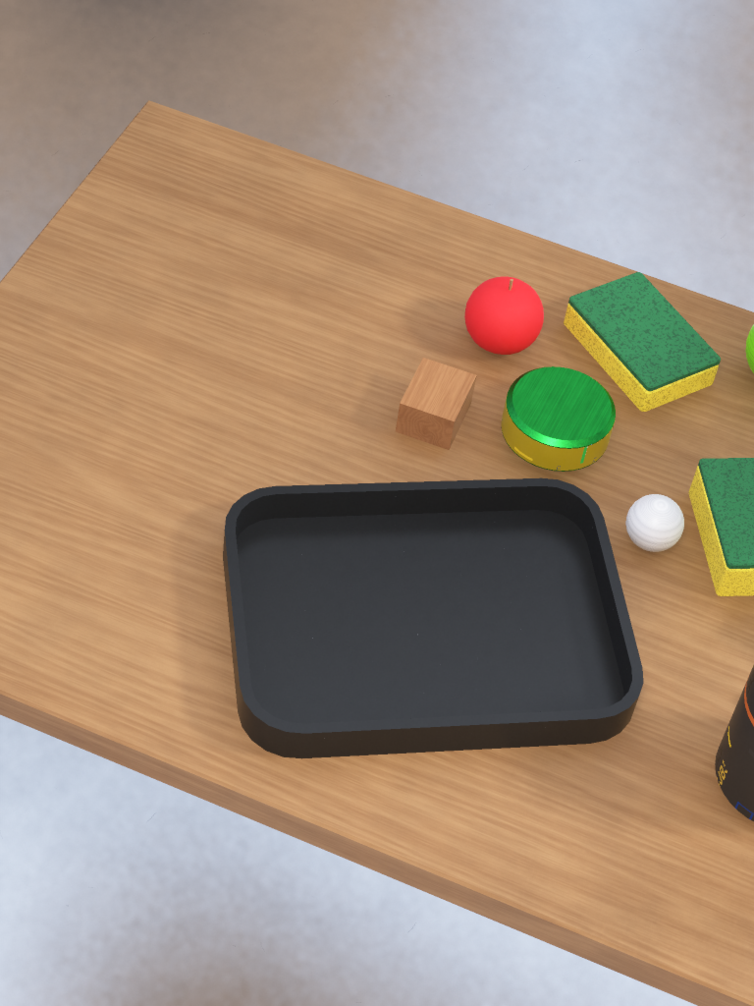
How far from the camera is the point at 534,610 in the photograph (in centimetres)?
141.3

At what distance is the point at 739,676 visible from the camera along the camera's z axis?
1.398m

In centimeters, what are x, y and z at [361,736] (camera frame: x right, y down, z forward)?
(-1.0, 15.5, 130.4)

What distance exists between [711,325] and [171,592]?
1.733 feet

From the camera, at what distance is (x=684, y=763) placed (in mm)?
1345

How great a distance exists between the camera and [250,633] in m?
1.375

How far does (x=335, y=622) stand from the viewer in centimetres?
138.8

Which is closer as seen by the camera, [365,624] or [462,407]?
[365,624]

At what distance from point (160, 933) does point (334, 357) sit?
2.426ft

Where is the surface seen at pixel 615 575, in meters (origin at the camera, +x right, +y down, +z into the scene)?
(0.171, 0.052, 1.407)

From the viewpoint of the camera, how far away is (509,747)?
133.8 centimetres

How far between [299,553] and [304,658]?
9.3cm

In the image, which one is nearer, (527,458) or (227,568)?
(227,568)

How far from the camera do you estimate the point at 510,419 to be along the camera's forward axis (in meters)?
1.498

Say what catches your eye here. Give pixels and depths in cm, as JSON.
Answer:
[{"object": "ball", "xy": [655, 523], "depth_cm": 143.3}, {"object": "can", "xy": [558, 419], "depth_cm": 149.4}]

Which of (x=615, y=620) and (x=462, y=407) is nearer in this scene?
(x=615, y=620)

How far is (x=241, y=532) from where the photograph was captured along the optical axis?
1.432 meters

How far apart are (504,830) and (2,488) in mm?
448
